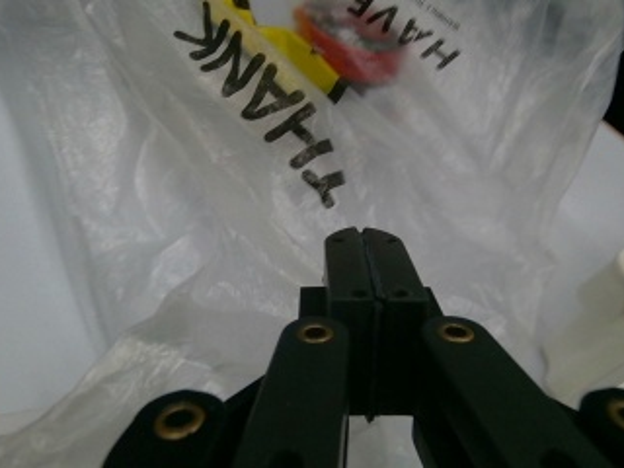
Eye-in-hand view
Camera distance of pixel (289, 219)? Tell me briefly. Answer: Pixel (289, 219) lies at roughly 225 millimetres from the camera.
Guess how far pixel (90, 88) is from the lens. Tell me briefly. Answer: Pixel (90, 88) is at a depth of 247 millimetres.
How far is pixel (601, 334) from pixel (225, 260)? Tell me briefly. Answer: distance from pixel (601, 334) to pixel (225, 260) is roughly 165 millimetres
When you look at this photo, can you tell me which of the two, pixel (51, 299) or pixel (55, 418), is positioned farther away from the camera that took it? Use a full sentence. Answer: Measured from the camera, the farther of pixel (51, 299) and pixel (55, 418) is pixel (51, 299).
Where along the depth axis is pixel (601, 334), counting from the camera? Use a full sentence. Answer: The distance between the camera and pixel (601, 334) comes out to 167 millimetres.
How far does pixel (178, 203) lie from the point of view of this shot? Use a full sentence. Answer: From the look of it, pixel (178, 203) is 217 millimetres from the camera.
